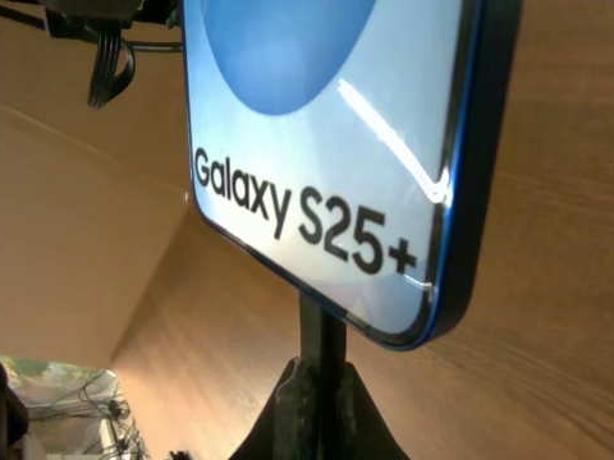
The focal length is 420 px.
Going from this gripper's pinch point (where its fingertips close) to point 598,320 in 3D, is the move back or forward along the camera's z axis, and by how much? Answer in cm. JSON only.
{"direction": "forward", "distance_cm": 21.5}

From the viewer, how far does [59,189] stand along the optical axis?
28.30 inches

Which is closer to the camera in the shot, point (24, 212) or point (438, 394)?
point (438, 394)

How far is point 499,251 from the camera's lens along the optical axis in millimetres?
385

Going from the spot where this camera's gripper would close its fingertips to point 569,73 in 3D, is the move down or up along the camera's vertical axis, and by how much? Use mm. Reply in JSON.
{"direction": "up", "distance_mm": 192}

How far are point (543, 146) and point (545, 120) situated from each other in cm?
3.0

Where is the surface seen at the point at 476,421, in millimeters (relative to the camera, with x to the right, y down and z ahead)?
(145, 163, 345)

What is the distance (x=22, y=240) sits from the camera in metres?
0.720

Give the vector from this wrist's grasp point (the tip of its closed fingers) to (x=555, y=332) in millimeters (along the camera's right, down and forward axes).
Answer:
(199, 50, 233)

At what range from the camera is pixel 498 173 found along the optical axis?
41.6 cm

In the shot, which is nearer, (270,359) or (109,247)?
(270,359)

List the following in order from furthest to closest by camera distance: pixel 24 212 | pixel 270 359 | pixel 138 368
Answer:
1. pixel 138 368
2. pixel 24 212
3. pixel 270 359

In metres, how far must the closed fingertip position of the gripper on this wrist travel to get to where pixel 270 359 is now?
0.475

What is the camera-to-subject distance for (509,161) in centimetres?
41.1

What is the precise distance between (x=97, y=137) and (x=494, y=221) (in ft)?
2.110

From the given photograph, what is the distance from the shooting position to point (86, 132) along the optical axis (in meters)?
0.706

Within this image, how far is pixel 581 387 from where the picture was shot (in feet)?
0.990

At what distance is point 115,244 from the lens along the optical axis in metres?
0.800

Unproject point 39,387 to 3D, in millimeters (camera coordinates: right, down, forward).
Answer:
(-1321, 782, 2109)

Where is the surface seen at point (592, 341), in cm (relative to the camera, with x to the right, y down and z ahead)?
(22.1, 8.7, 30.7)

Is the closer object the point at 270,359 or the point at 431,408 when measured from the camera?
the point at 431,408

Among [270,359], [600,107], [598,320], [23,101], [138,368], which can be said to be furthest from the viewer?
[138,368]

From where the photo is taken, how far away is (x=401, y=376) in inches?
16.15

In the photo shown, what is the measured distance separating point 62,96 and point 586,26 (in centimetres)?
72.2

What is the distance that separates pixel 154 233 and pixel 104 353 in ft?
0.895

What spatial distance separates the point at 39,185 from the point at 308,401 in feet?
2.540

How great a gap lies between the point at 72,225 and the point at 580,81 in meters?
0.782
